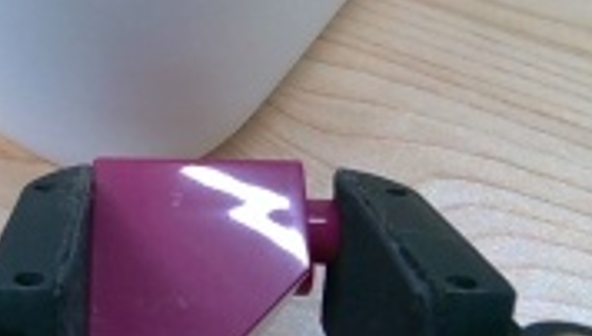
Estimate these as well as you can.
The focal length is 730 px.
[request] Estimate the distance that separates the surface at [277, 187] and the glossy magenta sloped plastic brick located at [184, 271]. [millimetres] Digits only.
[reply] 18
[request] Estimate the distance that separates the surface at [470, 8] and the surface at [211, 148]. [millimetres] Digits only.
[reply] 81
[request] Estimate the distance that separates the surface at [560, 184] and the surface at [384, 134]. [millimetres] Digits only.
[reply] 38
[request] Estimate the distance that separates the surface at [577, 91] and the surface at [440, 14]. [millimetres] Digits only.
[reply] 36
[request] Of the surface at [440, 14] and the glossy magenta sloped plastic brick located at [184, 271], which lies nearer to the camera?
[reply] glossy magenta sloped plastic brick located at [184, 271]
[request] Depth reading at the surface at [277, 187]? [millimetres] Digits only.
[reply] 102
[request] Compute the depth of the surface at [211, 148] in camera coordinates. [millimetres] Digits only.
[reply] 150
